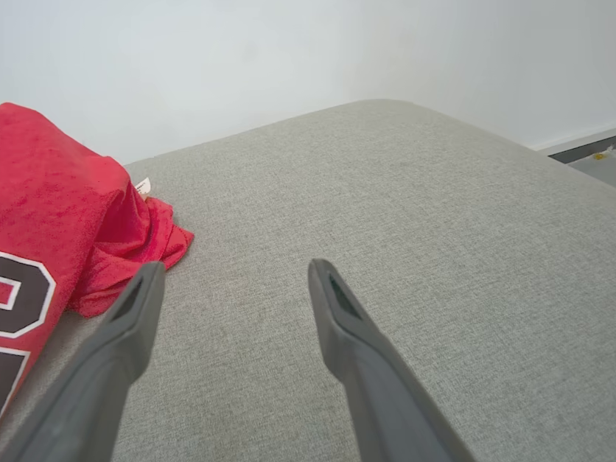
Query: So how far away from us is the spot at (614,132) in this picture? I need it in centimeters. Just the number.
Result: 92.9
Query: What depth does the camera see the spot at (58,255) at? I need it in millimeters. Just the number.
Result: 188
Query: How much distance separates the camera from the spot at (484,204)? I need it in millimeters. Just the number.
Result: 286
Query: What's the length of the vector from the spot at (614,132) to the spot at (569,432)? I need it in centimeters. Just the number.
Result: 100.7
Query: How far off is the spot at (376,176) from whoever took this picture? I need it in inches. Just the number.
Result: 12.9
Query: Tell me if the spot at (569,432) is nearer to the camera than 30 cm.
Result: yes
